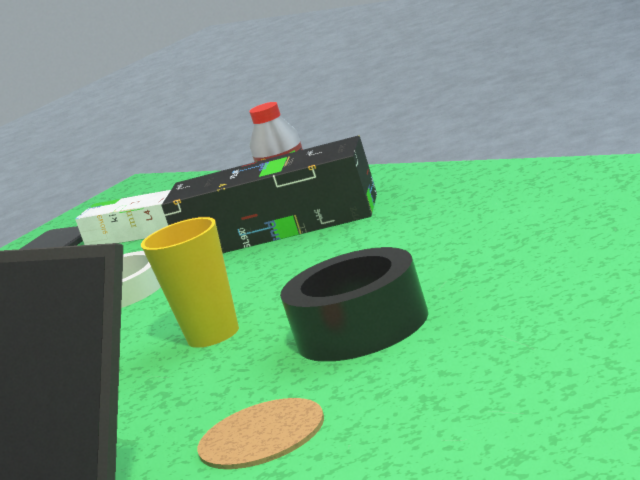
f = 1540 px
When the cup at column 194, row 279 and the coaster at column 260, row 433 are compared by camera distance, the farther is the cup.
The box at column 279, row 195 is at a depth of 152 cm.
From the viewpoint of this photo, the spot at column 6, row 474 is 107 cm away.
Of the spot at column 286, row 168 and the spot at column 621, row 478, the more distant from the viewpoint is the spot at column 286, row 168.
